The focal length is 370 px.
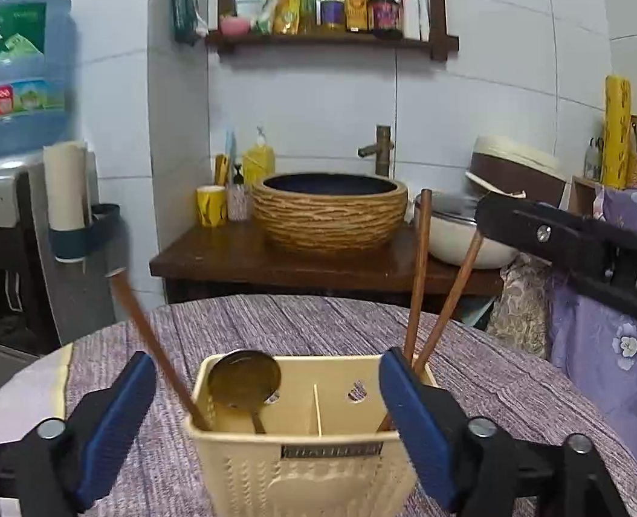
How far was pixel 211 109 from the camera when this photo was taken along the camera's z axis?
1086mm

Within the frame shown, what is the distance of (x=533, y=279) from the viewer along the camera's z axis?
0.75 metres

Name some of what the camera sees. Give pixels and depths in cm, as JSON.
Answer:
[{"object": "cream utensil basket", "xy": [302, 480], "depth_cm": 18.1}]

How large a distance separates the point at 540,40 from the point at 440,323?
1.27 metres

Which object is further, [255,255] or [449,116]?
[449,116]

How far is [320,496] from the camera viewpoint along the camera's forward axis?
0.19 metres

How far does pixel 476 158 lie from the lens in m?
0.97

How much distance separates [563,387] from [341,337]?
34.0cm

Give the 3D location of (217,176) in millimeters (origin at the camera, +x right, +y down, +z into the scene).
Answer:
(-309, -256, 1096)

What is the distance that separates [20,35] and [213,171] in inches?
29.85

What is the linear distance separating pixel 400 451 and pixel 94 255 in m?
0.85

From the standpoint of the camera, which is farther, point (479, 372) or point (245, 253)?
point (245, 253)

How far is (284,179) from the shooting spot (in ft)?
3.29

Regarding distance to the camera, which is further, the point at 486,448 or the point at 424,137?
the point at 424,137

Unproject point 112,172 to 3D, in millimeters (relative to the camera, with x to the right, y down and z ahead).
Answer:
(-484, -208, 767)

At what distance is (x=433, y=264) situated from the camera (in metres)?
0.80

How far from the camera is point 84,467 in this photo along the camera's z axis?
0.06 metres

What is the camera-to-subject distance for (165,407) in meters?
0.36
